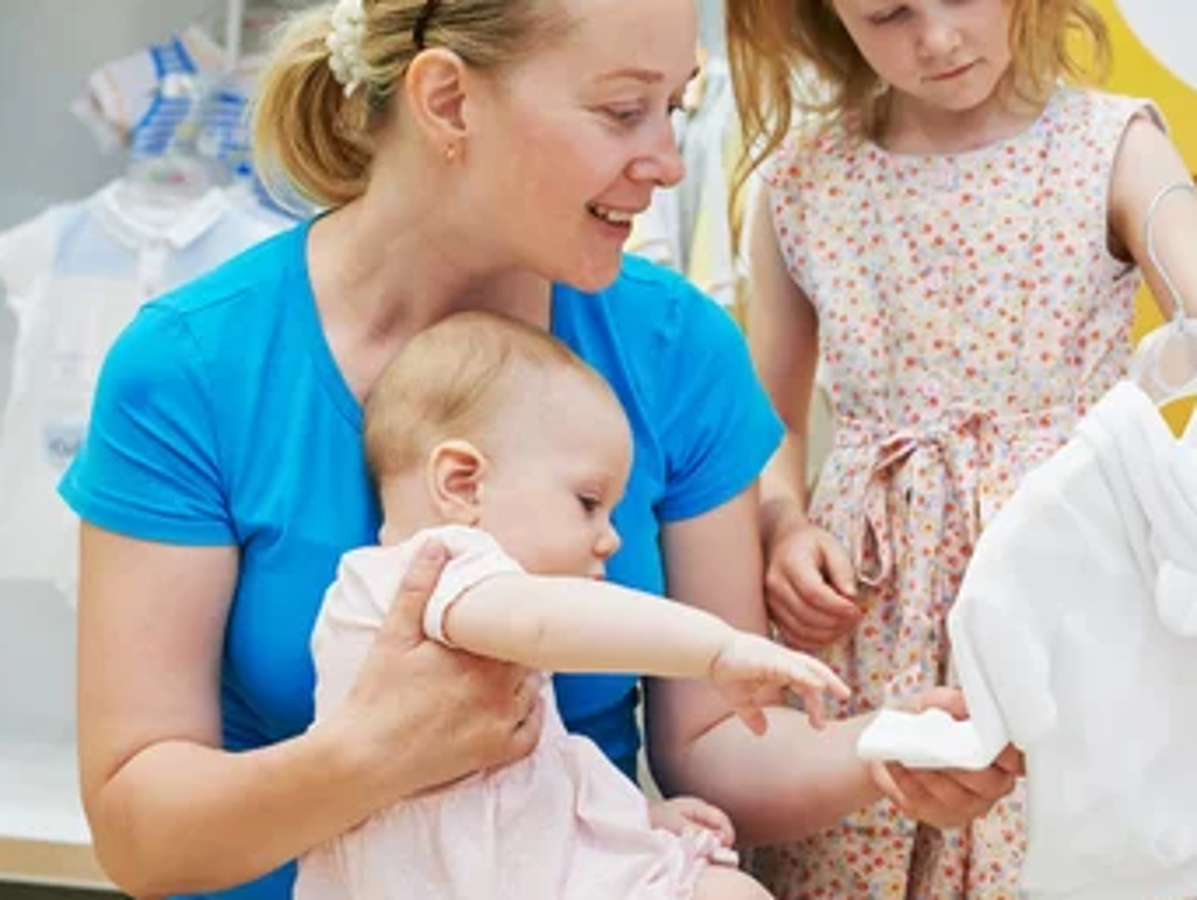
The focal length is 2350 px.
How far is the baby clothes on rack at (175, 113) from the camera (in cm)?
338.7
